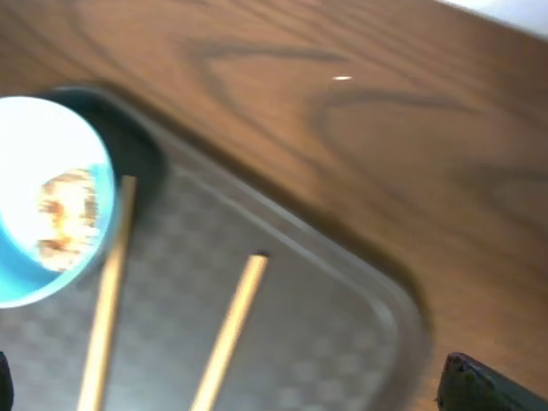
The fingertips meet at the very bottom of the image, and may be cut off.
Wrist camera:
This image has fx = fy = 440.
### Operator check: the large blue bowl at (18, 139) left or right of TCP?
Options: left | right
left

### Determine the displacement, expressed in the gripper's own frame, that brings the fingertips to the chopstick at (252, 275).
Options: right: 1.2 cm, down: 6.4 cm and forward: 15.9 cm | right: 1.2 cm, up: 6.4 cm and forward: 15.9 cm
right: 1.2 cm, down: 6.4 cm and forward: 15.9 cm

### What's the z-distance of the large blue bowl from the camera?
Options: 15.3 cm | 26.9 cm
26.9 cm

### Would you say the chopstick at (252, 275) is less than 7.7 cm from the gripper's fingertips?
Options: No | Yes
No

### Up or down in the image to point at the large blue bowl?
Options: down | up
up

